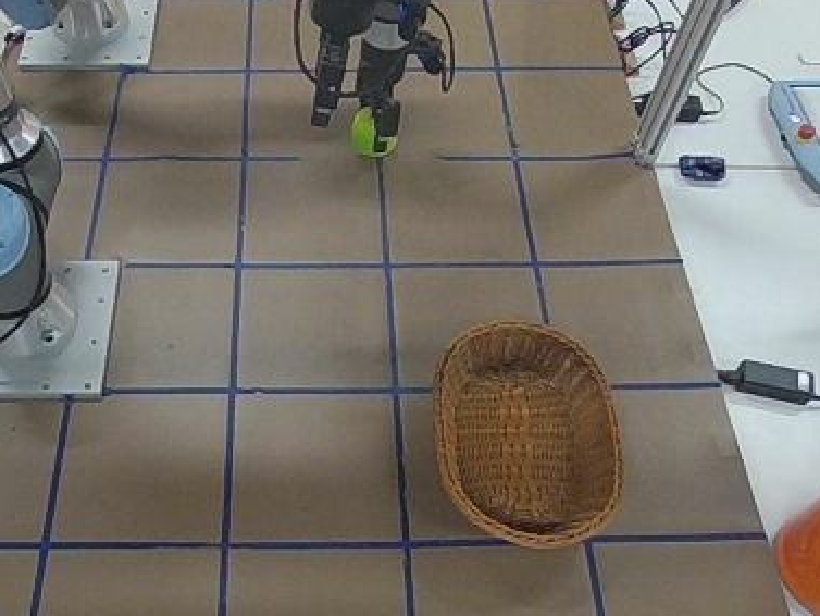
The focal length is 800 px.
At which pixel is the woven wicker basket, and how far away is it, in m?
(529, 427), 1.129 m
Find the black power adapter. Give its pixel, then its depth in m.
(773, 382), 1.254 m
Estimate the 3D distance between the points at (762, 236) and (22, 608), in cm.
136.6
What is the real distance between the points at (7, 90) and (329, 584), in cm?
74.8
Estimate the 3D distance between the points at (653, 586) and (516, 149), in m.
0.813
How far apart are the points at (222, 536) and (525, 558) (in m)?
0.400
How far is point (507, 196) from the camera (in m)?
1.377
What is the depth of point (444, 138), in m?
1.451
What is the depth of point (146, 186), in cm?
139.1
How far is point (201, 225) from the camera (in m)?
1.348
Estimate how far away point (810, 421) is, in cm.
123.9
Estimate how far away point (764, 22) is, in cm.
173.1
